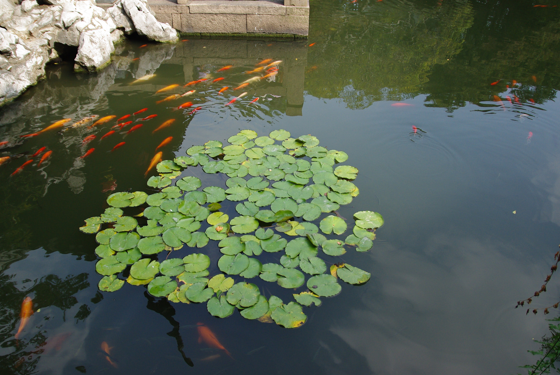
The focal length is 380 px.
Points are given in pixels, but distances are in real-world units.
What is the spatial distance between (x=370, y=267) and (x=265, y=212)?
0.95 m

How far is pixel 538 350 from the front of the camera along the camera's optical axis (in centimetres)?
245

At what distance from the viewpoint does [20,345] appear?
2437 millimetres

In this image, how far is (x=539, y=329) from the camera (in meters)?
2.58

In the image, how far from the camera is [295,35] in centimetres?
647

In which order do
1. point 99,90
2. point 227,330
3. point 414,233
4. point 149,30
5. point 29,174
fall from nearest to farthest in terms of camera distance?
1. point 227,330
2. point 414,233
3. point 29,174
4. point 99,90
5. point 149,30

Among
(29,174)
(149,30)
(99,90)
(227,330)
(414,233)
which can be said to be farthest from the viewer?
(149,30)

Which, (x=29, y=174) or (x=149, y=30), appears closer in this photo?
(x=29, y=174)

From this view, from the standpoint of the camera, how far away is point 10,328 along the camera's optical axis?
2.52 m

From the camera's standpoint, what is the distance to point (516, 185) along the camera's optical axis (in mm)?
3703

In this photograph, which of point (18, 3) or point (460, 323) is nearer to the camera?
point (460, 323)

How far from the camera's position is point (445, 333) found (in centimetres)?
255

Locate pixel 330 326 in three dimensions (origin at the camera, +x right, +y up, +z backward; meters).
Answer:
(0.33, -0.92, -2.57)

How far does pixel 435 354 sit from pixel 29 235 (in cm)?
321

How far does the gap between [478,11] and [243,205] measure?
688 centimetres

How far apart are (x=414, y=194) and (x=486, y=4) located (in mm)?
6391

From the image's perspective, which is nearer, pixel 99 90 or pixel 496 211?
pixel 496 211

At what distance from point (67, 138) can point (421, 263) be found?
3.87 meters

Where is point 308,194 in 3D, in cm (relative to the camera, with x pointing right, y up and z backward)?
(25, -6, -345)

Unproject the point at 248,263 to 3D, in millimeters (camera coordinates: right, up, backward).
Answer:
(-239, -567, -2867)

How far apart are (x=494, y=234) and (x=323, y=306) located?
1635 millimetres

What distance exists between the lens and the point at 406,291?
9.14ft

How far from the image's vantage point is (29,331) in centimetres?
251
